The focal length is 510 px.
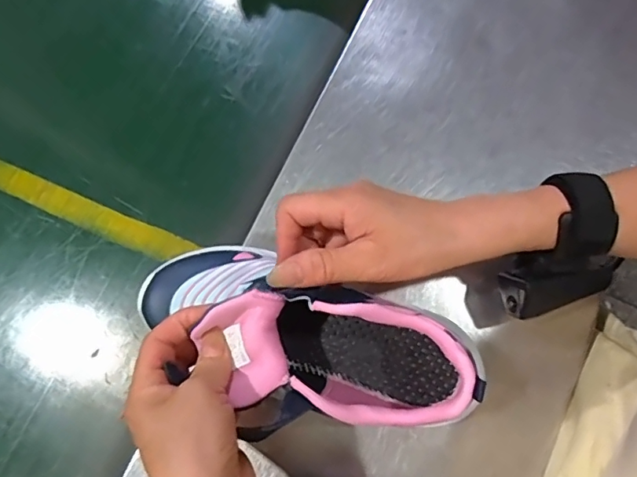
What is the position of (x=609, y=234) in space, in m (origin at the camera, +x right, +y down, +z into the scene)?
(0.170, -0.002, 0.297)

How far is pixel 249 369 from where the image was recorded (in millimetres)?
308

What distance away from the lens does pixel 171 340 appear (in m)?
0.306

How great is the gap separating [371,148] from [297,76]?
106 mm

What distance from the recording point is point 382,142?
417 millimetres

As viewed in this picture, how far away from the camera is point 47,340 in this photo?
40.8 centimetres

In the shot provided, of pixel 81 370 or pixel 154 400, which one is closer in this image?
pixel 154 400

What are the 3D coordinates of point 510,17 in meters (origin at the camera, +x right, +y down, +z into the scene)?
(0.168, -0.193, 0.445)

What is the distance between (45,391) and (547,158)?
17.33 inches

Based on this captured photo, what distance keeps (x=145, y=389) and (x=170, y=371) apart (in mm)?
21

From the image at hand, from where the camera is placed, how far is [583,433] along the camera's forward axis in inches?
13.51

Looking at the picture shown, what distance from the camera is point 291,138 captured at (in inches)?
17.85

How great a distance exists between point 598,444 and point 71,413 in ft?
1.252

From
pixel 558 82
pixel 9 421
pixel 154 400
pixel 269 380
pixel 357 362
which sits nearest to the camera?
pixel 154 400

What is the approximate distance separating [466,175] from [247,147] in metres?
0.188

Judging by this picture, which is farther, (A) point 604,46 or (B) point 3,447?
(A) point 604,46

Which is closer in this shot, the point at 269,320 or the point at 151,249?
the point at 269,320

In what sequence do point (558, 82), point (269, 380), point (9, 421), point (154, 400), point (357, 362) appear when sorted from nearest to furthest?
point (154, 400), point (269, 380), point (357, 362), point (9, 421), point (558, 82)

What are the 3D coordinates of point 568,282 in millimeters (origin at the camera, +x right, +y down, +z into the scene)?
(166, 30, 338)

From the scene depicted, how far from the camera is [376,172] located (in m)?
0.414

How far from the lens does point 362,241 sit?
0.296m

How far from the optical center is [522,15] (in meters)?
0.447

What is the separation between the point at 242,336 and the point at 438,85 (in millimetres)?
267
